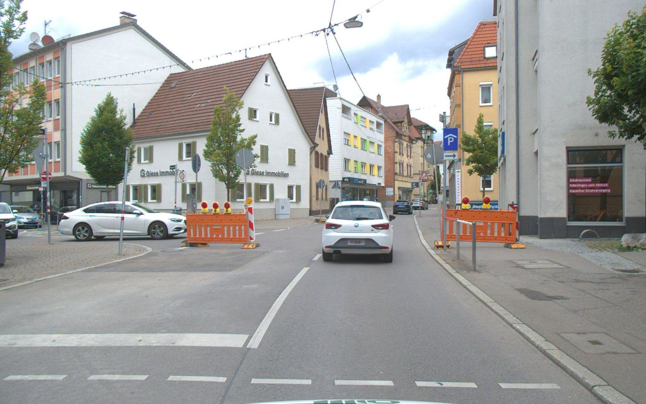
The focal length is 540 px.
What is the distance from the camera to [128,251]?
53.3 feet

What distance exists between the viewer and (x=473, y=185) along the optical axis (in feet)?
138

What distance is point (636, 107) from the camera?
607 inches

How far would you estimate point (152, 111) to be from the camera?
1587 inches

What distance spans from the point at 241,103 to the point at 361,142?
4251cm

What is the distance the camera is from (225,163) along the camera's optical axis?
31.1 m

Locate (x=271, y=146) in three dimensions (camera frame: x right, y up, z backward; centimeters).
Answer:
(-397, 345, -3756)

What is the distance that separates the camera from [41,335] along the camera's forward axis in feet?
20.1

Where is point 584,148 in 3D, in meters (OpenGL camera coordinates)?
(8.88, 1.66, -18.84)

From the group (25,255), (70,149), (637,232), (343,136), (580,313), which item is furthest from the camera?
(343,136)

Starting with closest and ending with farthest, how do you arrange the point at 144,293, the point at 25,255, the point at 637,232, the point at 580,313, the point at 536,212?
the point at 580,313
the point at 144,293
the point at 25,255
the point at 637,232
the point at 536,212

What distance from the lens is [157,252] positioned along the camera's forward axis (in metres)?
16.1

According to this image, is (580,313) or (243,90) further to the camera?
(243,90)

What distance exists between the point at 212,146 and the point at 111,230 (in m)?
11.2

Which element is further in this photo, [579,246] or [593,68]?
[593,68]

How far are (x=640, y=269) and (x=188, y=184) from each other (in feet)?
93.3

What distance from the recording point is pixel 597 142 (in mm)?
18566

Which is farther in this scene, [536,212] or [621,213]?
[536,212]

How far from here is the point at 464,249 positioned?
15.4 metres

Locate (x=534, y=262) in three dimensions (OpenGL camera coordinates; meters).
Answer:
(4.68, -1.37, -12.33)

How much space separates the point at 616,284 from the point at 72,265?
1147 centimetres

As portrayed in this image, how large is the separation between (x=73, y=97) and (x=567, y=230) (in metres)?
32.1

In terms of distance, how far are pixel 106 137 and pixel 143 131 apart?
8.99m
